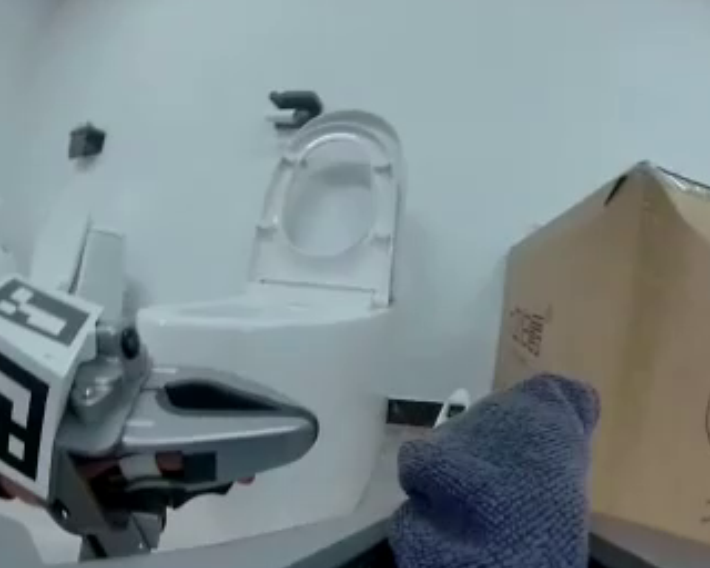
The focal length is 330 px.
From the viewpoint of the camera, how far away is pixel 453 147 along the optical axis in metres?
1.060

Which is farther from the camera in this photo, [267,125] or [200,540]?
[267,125]

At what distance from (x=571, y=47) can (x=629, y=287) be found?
1220 millimetres

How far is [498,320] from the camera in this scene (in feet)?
3.338

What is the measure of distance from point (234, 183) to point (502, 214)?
94.2cm

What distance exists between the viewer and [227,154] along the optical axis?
1271 mm

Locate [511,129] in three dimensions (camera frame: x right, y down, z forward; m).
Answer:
(0.484, -0.539, 1.009)

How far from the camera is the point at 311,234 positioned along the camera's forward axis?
93.7cm

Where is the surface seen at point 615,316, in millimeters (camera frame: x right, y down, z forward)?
(270, 27, 279)

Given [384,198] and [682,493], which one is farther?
[384,198]

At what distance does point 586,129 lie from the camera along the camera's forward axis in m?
0.936

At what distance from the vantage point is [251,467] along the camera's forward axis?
16.7 centimetres

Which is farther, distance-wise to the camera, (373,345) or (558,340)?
(373,345)

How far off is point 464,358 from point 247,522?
2.673 feet

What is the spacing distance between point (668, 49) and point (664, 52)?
1.27 inches

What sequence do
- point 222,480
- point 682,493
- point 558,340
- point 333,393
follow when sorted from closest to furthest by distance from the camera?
point 222,480
point 682,493
point 558,340
point 333,393

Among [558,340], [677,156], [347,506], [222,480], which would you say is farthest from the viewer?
[677,156]

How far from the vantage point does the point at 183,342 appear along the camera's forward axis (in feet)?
1.297

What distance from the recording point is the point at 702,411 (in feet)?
0.675

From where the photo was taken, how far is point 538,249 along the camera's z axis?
2.001ft

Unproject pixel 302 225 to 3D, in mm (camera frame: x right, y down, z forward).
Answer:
(-141, -156, 944)

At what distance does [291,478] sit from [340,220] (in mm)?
651

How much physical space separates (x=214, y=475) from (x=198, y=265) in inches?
49.23
